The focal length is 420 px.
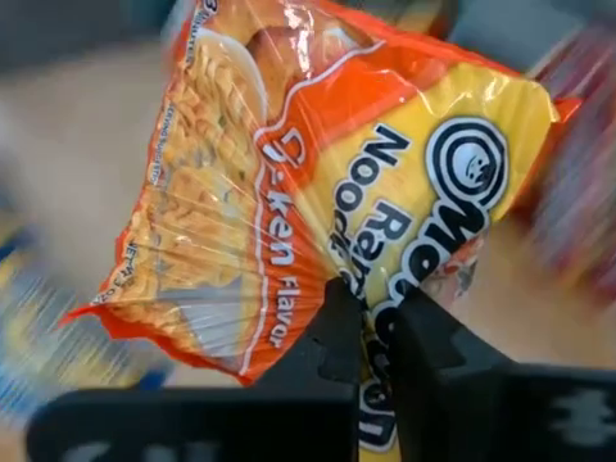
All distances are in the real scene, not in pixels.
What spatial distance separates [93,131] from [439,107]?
308 mm

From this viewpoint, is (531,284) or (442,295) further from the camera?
(531,284)

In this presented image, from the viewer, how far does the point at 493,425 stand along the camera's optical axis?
0.043 meters

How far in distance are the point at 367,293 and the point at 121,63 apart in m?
0.342

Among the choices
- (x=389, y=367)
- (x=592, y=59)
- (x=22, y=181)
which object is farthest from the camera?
(x=22, y=181)

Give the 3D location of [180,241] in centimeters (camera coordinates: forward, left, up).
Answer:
(12.7, 3.8, -0.3)

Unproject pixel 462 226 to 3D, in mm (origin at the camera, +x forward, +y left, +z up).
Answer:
(95, -36, 1)

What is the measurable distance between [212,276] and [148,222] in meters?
0.029

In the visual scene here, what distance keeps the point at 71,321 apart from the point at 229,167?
20.5 cm

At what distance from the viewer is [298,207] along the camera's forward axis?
4.26 inches

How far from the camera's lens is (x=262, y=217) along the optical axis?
0.116m

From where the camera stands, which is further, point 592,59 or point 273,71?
point 592,59

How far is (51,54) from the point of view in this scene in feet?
1.147

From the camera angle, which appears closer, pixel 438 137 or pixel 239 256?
pixel 438 137

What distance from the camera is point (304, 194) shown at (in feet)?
0.350

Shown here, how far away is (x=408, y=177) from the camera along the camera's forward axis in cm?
9.7

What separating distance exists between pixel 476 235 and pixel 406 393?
41 mm

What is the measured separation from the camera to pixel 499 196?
96mm

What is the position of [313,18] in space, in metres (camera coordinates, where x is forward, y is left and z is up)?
(0.112, -0.002, 0.057)

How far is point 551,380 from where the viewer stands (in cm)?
3.5

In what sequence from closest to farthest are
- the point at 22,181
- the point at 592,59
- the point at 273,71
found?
the point at 273,71 < the point at 592,59 < the point at 22,181

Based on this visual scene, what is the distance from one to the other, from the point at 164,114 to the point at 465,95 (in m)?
0.089

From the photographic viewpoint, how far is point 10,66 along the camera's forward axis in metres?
0.346
